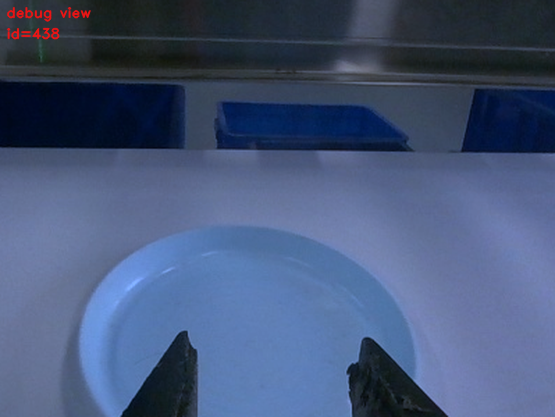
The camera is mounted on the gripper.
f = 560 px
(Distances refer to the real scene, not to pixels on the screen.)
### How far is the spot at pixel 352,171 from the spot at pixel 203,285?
In the real scene, the spot at pixel 352,171 and the spot at pixel 203,285 are separated by 21.1 cm, point to point.

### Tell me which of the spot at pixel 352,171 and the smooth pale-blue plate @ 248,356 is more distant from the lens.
Depth comparison of the spot at pixel 352,171 and the smooth pale-blue plate @ 248,356: the farther is the spot at pixel 352,171.

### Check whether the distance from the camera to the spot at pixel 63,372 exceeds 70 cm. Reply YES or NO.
NO

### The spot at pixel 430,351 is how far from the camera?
The camera is separated from the spot at pixel 430,351 by 33.8 cm.

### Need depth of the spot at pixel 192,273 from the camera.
From the lens, the spot at pixel 192,273 is about 36.0 cm away.

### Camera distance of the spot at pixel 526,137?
The distance from the camera to the spot at pixel 526,137 comes out to 87.0 cm.

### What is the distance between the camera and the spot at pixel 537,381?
The range from the camera to the spot at pixel 537,381 is 32.8 cm.

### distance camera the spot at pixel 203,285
The distance from the camera to the spot at pixel 203,285 is 35.2 cm.

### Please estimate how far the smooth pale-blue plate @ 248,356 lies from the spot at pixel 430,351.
distance from the smooth pale-blue plate @ 248,356 to the spot at pixel 430,351 is roughly 11.1 cm

